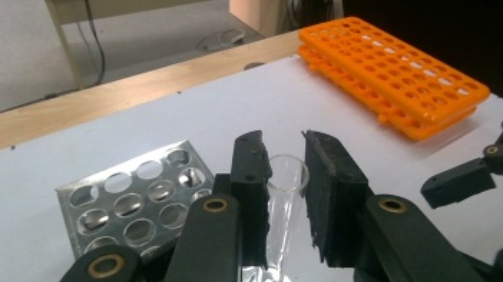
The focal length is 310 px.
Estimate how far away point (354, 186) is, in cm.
7.9
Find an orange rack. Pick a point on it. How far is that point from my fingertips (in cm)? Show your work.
Where the fingertips would meet: pixel (279, 158), depth ≈ 11.2 cm
Orange rack: pixel (420, 93), depth ≈ 36.9 cm
Forward = object depth − fingertip depth = 36.9 − 11.2 = 25.7 cm
Right of the fingertips ≈ 19.1 cm
Down from the fingertips ≈ -7.3 cm
Total distance = √(forward² + right² + down²) = √(25.7² + 19.1² + (-7.3)²) = 32.8 cm
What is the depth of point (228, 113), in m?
0.398
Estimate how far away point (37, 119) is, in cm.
39.9
